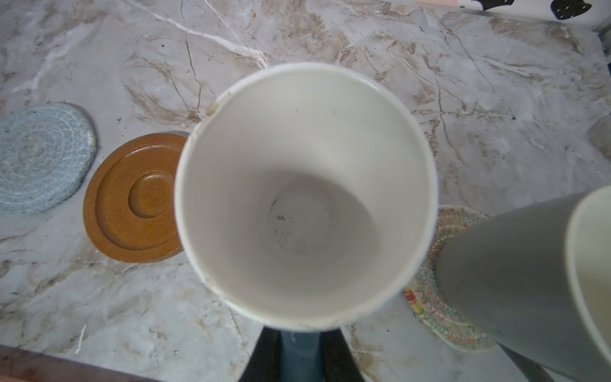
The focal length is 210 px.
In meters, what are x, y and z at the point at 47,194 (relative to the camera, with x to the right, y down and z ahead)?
(-0.223, 0.004, 0.188)

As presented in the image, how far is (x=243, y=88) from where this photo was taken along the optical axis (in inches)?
2.72

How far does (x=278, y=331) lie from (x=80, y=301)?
0.647 ft

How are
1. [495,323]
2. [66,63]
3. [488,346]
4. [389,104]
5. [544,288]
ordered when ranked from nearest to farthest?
[389,104] → [544,288] → [495,323] → [488,346] → [66,63]

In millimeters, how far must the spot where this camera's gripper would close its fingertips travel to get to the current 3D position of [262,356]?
32

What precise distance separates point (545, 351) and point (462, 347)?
0.273ft

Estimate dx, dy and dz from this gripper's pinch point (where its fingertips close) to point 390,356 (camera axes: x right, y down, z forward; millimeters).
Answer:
(70, 70, 70)

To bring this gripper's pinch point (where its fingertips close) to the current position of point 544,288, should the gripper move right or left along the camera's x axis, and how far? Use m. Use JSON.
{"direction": "right", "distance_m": 0.100}

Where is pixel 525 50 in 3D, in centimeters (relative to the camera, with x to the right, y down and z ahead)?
(27.2, -15.7, 26.0)

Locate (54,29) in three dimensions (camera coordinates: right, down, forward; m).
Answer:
(-0.288, -0.176, 0.251)

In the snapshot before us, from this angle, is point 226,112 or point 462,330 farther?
point 462,330

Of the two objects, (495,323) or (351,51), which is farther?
(351,51)

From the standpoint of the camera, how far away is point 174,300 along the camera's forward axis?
0.172m

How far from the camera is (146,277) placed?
17.6cm

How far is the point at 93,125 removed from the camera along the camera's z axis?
216 millimetres

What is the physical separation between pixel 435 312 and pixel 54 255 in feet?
1.032

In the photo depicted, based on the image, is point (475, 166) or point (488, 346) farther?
point (475, 166)

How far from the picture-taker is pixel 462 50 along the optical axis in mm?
256

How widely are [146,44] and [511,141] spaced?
1.351 ft

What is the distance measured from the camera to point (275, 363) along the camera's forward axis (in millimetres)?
61

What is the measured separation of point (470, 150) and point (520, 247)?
14.9cm

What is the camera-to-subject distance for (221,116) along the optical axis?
0.070 m

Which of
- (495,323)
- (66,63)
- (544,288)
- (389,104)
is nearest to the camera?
(389,104)

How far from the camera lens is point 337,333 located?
71 mm

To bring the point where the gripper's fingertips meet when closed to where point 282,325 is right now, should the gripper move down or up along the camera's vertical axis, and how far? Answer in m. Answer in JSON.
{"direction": "up", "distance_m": 0.018}

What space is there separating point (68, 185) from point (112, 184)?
4.1 cm

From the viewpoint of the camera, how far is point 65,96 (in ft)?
0.738
